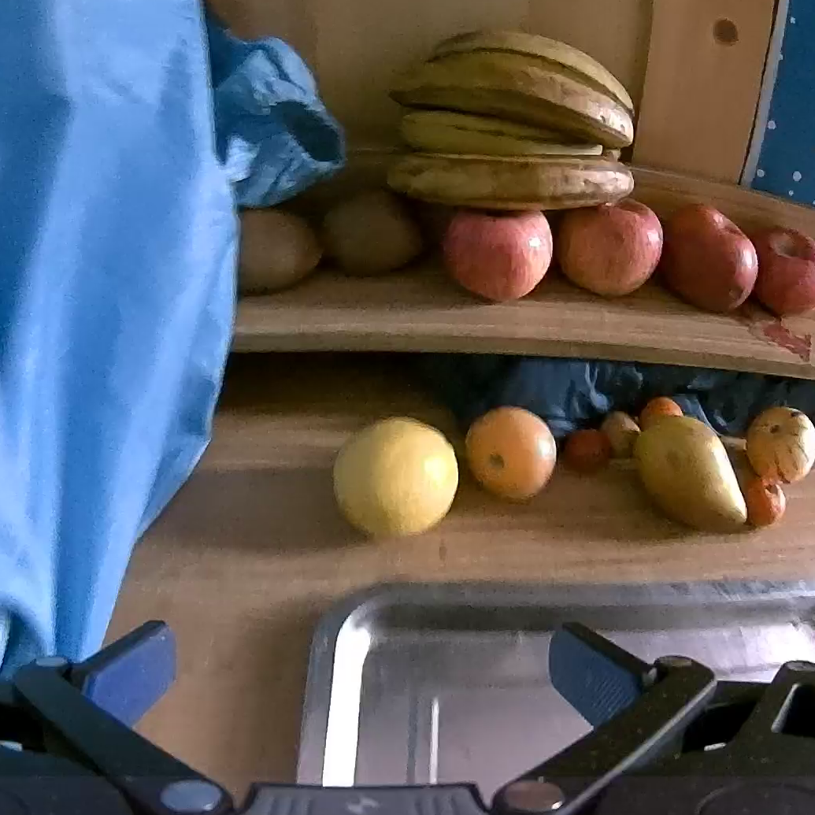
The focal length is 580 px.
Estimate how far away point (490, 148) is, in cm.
26.6
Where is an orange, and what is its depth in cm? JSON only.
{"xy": [513, 452], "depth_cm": 28.0}
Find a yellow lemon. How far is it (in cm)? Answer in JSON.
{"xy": [394, 473], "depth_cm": 26.1}
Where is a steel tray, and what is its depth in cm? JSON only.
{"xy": [429, 683], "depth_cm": 23.6}
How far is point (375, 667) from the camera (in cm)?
24.1
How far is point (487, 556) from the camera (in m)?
0.281
